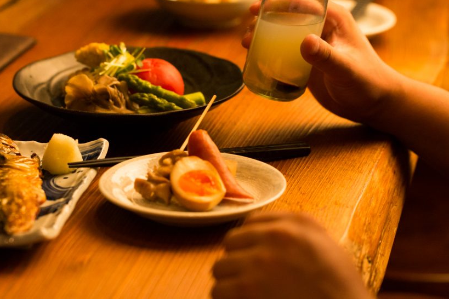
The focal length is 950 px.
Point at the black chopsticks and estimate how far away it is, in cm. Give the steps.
Position in the image: (246, 152)
Endpoints: (68, 164), (309, 149)
Size in pixels = sqrt((309 - 68)^2 + (164 - 149)^2) = 241 px
Actual size: about 20.4 cm
Distance from the camera = focal length * actual size / size in pixels = 950 * 20.4 / 241 = 80.4 cm
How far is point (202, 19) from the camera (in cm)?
114.0
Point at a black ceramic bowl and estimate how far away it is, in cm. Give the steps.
Position in the image: (186, 61)
Endpoints: (15, 91), (241, 81)
Size in pixels = sqrt((241 - 15)^2 + (91 - 81)^2) = 226 px
Actual size: about 21.2 cm
Distance from the camera = focal length * actual size / size in pixels = 950 * 21.2 / 226 = 89.1 cm
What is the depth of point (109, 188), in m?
0.711
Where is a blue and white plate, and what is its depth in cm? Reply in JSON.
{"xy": [200, 10], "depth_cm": 111.9}
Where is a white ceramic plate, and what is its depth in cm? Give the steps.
Position in the image: (174, 212)
Endpoints: (102, 191), (284, 190)
Size in pixels = sqrt((284 - 102)^2 + (191 - 190)^2) = 182 px
Actual size: about 13.7 cm
Distance from the camera = focal length * actual size / size in pixels = 950 * 13.7 / 182 = 71.5 cm
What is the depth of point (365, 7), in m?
1.173
